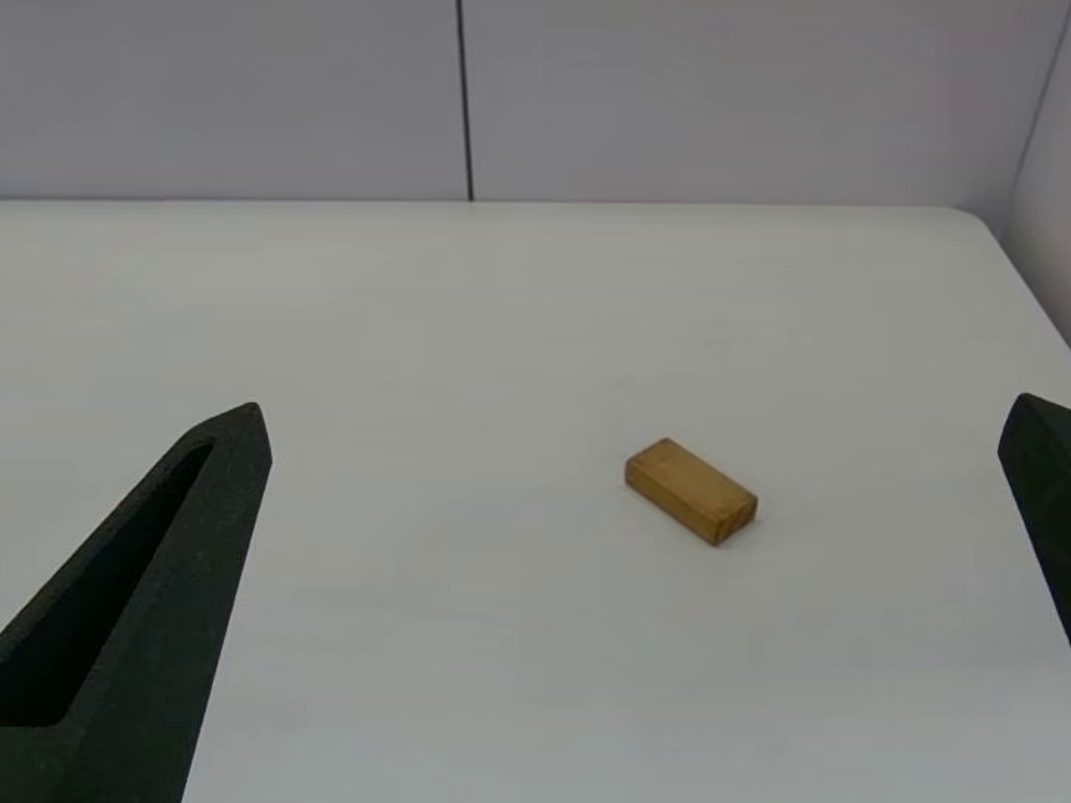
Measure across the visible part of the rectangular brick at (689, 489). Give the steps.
True size ≈ 6.2 cm
Edges: (637, 453), (743, 527)
Apparent size = √((743 - 637)² + (527 - 453)²) = 129 px
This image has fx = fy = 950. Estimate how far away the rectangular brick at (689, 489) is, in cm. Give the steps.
Distance from the camera = focal length × true size / apparent size = 950 × 6.2 / 129 = 45.7 cm
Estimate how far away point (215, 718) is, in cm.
35.6
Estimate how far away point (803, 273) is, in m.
0.620
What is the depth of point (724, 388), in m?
0.520
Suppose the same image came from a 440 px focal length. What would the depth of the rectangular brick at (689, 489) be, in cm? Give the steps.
Distance from the camera = focal length × true size / apparent size = 440 × 6.2 / 129 = 21.1 cm
